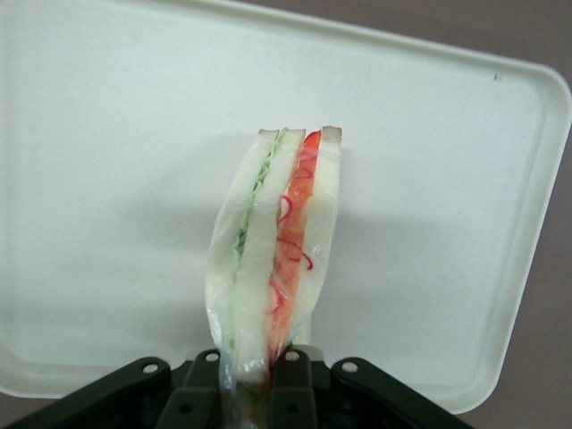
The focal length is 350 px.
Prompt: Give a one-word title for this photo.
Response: Sandwich

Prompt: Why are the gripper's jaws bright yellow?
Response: The gripper's jaws are actually black, not yellow.

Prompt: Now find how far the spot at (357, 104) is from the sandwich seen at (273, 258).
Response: Straight line: 0.144 metres.

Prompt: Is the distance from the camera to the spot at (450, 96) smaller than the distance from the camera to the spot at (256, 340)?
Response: Nope

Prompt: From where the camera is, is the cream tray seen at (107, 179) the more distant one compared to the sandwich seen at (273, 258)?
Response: Yep

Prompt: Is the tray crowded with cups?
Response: No, there are no cups on the tray.

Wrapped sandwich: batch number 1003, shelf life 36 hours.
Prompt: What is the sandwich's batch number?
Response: The sandwich's batch number is 1003.

